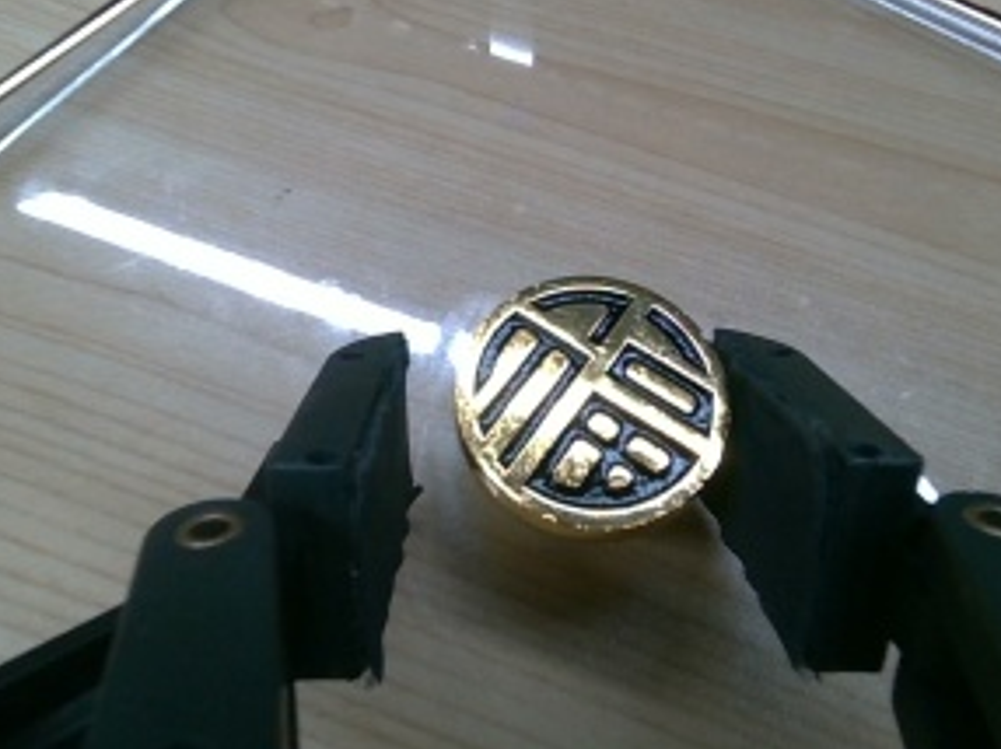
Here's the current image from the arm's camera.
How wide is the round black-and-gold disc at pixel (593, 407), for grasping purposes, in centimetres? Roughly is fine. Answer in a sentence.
The round black-and-gold disc at pixel (593, 407) is roughly 3cm across.
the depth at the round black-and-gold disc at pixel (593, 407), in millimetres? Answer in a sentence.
Seen from the camera, the round black-and-gold disc at pixel (593, 407) lies at a depth of 77mm.
